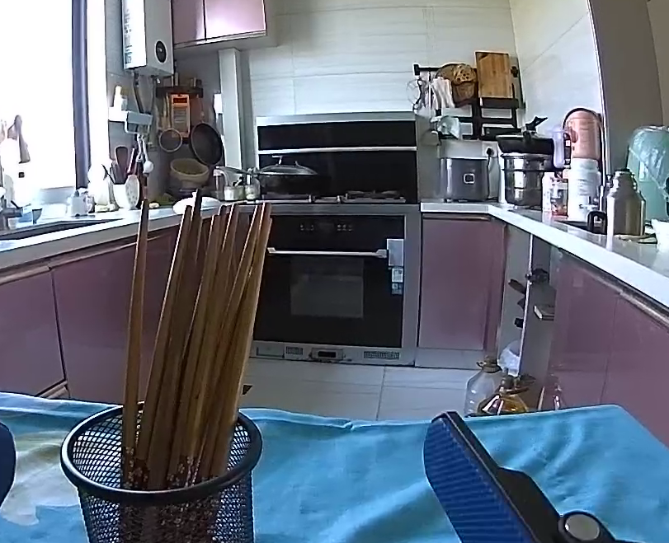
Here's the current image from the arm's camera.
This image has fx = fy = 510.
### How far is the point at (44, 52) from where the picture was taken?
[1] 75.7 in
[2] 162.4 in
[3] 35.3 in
1

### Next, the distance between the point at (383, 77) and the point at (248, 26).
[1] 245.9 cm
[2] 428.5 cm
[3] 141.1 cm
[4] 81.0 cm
4

